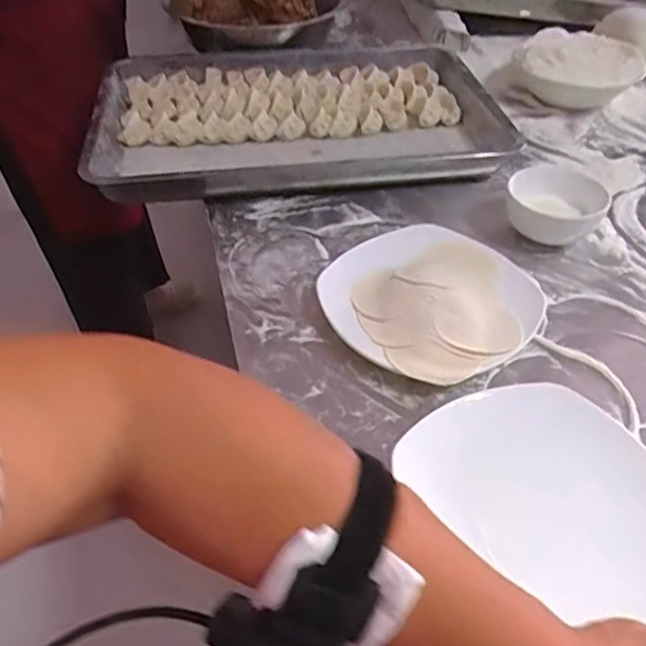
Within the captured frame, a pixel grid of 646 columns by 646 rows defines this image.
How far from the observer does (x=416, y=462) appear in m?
0.45

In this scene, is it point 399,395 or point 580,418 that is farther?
point 399,395

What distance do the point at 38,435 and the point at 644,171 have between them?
2.516 feet

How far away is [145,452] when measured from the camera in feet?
0.79

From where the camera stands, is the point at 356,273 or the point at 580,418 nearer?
the point at 580,418

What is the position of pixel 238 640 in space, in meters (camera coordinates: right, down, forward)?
(-0.038, 0.142, 0.282)

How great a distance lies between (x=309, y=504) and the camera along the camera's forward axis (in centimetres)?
25.3

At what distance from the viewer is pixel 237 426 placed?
26.2 centimetres

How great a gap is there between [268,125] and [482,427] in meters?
0.53

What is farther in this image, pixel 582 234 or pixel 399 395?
pixel 582 234

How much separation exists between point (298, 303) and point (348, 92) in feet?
1.42

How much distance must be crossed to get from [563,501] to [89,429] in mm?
328

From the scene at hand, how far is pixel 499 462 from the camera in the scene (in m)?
0.45

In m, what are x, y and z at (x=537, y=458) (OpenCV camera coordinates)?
(0.152, 0.095, 0.445)

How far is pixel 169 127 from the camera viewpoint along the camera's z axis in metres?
0.82

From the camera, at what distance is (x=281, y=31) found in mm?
941

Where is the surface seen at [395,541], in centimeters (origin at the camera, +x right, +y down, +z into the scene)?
(3.0, 9.0, 25.8)

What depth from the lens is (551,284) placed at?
0.61 meters

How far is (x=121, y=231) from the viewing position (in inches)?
48.80

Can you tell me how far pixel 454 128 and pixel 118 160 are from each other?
1.447ft

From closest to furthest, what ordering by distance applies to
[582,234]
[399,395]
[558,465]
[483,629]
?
[483,629]
[558,465]
[399,395]
[582,234]

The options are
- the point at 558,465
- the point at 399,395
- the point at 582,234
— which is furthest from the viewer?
the point at 582,234

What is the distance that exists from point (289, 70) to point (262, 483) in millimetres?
806
